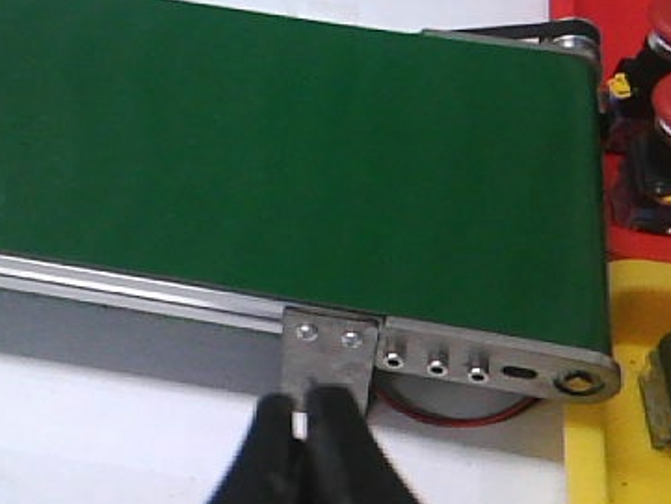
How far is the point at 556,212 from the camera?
34.0 cm

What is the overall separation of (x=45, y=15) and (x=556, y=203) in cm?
23.1

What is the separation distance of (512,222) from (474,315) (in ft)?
0.148

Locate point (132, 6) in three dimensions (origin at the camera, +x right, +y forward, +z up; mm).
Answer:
(-90, 397, 109)

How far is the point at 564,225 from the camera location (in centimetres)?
33.6

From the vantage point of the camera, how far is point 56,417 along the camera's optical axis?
35.6 centimetres

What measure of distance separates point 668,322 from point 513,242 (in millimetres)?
93

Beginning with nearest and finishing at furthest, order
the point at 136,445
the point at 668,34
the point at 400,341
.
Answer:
the point at 400,341
the point at 136,445
the point at 668,34

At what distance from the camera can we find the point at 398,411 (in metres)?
0.365

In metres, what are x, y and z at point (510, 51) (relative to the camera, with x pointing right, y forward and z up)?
(0.075, 0.393, 0.087)

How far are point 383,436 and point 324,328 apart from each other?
69 millimetres

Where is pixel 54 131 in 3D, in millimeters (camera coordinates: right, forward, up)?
(-110, 352, 47)

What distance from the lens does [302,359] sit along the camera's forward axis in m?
0.328

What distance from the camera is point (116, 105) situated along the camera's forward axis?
36.2 centimetres

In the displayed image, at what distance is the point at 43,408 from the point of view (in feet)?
1.175

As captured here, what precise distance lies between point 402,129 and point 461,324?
0.093 m

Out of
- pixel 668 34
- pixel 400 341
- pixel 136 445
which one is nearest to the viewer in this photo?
pixel 400 341

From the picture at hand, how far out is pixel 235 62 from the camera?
0.380m

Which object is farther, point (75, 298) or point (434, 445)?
point (434, 445)

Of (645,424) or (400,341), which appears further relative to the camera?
(645,424)

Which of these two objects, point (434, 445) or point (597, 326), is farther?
point (434, 445)

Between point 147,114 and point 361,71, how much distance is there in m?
0.091

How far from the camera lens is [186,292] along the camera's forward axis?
1.034 ft
